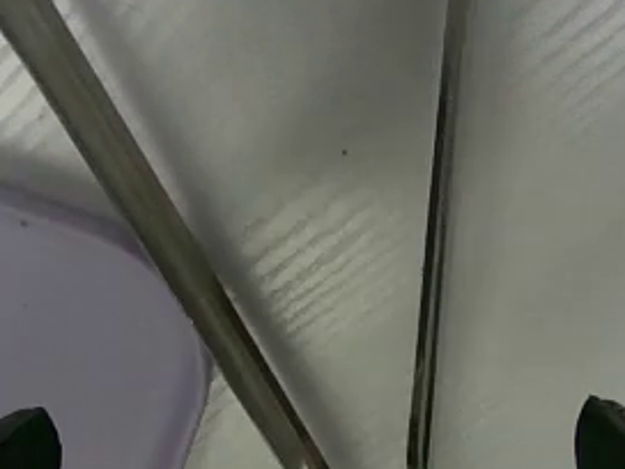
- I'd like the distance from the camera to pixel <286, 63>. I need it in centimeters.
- It's roughly 18.9 cm from the lens.
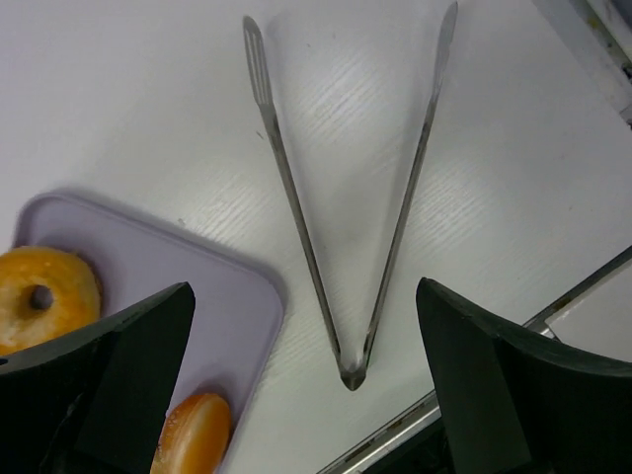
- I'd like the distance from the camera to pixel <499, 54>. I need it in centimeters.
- It's roughly 26.6 cm from the lens.
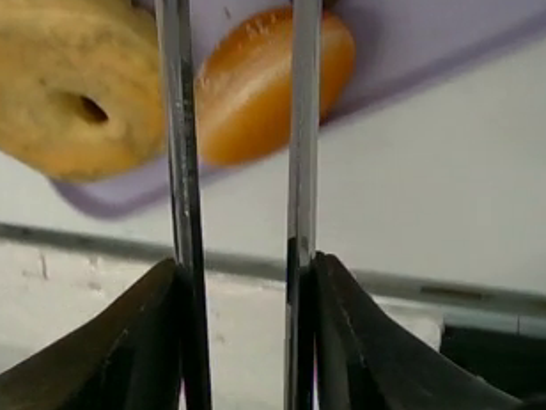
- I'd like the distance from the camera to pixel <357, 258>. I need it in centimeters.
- It's roughly 34.0 cm from the lens.
